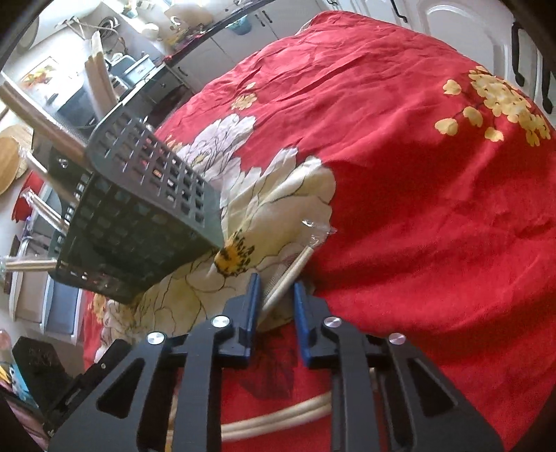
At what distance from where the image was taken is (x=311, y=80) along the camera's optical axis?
0.183 meters

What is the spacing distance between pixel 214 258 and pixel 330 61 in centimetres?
24.0

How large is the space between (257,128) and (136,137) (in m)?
0.113

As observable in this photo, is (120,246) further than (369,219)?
Yes

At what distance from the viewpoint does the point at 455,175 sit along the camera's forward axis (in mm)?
84

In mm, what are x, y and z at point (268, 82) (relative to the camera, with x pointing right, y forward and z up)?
(-10, 226, 187)

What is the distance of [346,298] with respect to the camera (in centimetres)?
9.7

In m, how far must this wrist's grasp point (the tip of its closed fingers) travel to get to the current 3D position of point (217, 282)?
0.040

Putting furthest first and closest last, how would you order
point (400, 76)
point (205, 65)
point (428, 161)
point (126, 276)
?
point (205, 65)
point (126, 276)
point (400, 76)
point (428, 161)

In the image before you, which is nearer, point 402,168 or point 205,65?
point 402,168

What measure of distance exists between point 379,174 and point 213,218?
12.3 centimetres

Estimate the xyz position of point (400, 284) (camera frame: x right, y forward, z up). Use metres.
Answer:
(0.058, 0.085, -0.026)

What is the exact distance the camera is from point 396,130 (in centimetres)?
10.5

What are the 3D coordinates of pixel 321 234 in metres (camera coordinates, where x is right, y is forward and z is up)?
(0.025, 0.114, -0.003)

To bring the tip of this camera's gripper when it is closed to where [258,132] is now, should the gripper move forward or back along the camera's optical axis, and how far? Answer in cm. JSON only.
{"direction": "forward", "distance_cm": 5.6}

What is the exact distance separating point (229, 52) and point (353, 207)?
178.7cm

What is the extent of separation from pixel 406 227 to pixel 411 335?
5.3 cm

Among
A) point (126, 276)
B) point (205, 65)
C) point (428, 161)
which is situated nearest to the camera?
point (428, 161)

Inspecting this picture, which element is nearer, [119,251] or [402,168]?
[402,168]

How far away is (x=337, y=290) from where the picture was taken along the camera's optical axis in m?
0.102

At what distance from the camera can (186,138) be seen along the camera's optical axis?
11.11 inches

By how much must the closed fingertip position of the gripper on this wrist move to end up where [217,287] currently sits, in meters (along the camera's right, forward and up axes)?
(-0.040, 0.006, -0.002)

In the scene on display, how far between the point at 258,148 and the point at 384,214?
120 millimetres

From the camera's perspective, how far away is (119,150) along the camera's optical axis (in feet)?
0.313

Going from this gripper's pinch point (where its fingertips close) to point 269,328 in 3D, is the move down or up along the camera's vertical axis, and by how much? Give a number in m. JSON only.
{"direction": "down", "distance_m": 0.020}

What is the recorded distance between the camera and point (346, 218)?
11.0 centimetres

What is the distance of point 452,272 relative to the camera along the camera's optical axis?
0.072m
